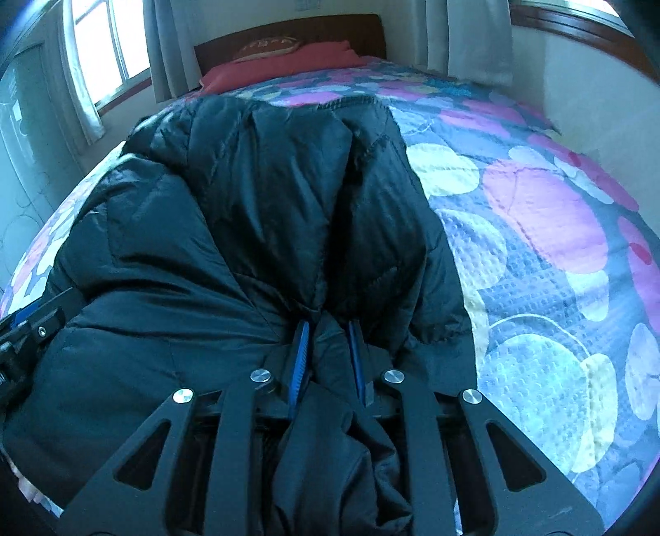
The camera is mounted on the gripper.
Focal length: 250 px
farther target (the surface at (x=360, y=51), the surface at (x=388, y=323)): The surface at (x=360, y=51)
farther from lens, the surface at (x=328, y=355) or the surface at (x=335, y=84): The surface at (x=335, y=84)
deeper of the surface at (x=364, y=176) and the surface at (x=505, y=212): The surface at (x=505, y=212)
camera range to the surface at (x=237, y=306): 11.3 cm
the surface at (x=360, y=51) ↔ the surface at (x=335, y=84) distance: 104.5 cm
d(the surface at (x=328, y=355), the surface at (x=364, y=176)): 7.7 cm
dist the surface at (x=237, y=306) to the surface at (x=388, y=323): 7.1 cm
